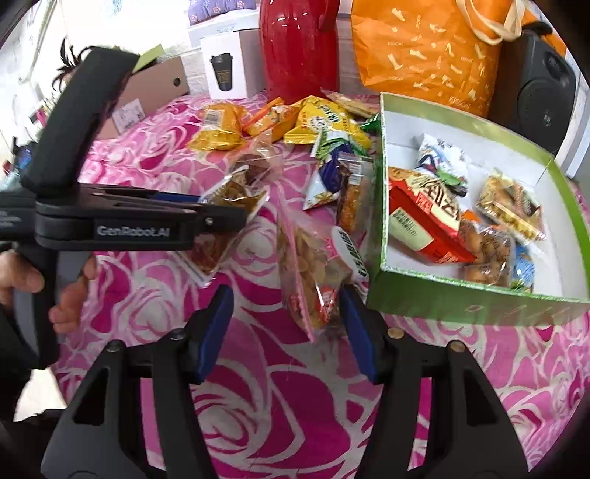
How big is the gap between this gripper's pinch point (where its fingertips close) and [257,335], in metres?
0.038

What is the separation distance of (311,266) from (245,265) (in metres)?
0.071

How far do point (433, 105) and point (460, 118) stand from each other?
0.037 meters

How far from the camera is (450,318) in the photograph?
120 millimetres

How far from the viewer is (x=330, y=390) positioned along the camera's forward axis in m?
0.112

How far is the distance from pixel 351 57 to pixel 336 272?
0.426 meters

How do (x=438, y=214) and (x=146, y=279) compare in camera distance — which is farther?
(x=146, y=279)

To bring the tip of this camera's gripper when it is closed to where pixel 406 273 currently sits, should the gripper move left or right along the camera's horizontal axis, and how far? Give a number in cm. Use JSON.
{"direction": "right", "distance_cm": 5.3}

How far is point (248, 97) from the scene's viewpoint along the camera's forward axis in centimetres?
38.3

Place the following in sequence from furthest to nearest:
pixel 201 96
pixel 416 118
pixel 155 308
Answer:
pixel 201 96 > pixel 416 118 > pixel 155 308

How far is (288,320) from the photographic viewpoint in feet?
0.470

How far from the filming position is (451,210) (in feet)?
0.415

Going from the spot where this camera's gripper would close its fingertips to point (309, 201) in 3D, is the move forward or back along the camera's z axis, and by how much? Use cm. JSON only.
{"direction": "forward", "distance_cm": 5.4}

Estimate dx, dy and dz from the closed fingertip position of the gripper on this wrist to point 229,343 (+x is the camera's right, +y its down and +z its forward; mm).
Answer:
(-38, 38, 6)

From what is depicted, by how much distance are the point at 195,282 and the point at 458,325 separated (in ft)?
0.674

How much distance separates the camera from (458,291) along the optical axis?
3.43 inches

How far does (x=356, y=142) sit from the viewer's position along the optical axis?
202 mm

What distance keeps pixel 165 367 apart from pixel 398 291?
0.112 m

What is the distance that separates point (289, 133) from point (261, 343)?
0.197 m

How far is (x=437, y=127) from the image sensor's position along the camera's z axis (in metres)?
0.198

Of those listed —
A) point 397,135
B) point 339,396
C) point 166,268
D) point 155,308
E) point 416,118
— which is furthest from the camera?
point 397,135

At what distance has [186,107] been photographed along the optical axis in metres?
0.395

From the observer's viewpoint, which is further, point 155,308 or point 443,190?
point 155,308

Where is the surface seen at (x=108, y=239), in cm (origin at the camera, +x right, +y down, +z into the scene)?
(-7.5, 0.3, 7.5)

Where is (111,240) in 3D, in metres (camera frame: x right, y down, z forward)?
(-0.073, 0.004, 0.076)

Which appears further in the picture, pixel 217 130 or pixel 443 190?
pixel 217 130

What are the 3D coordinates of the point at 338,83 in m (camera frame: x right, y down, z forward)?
(0.091, -0.255, 0.322)
